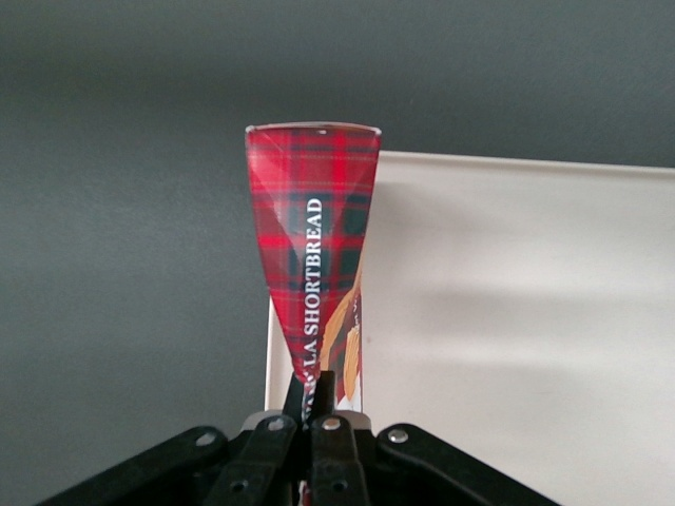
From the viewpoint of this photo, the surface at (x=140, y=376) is 28.7 cm away.
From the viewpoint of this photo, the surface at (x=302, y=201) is 11.6 cm away.
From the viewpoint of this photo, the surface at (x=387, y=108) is 28.1 cm away.
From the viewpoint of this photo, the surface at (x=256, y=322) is 28.6 cm away.
